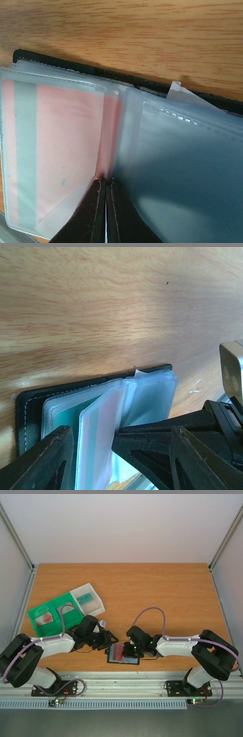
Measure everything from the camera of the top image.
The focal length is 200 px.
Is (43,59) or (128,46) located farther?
(43,59)

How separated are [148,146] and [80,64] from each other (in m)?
0.048

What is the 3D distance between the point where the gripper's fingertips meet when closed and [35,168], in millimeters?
37

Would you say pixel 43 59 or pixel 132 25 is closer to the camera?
pixel 132 25

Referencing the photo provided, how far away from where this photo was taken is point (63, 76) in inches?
3.23

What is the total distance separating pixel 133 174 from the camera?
0.081 m

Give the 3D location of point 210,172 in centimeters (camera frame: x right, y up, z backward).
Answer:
(2.8, -1.6, -6.6)

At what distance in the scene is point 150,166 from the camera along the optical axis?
76 millimetres

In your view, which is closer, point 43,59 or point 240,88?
point 240,88

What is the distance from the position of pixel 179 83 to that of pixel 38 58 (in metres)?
0.073

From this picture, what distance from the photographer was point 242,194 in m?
0.064

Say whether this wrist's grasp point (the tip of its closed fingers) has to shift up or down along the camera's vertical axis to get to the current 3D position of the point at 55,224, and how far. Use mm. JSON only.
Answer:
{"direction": "down", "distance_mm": 23}

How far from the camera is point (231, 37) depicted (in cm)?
6.2

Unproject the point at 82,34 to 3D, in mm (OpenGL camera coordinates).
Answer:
(-17, 38, -86)

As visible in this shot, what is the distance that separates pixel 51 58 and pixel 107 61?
0.032 m

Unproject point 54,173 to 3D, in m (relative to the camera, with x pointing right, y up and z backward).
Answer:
(-0.033, -0.026, -0.096)

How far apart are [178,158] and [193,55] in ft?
0.114

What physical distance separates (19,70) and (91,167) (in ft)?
0.176

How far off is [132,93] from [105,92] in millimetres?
11

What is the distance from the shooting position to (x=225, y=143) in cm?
6.2

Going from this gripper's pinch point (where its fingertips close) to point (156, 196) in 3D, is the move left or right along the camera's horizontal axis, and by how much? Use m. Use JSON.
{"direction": "right", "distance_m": 0.021}

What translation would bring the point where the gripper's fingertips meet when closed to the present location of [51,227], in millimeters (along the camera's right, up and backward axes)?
(-31, -25, -12)

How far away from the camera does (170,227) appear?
77 millimetres

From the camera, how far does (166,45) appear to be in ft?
0.232

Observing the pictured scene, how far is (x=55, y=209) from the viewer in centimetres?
10.3
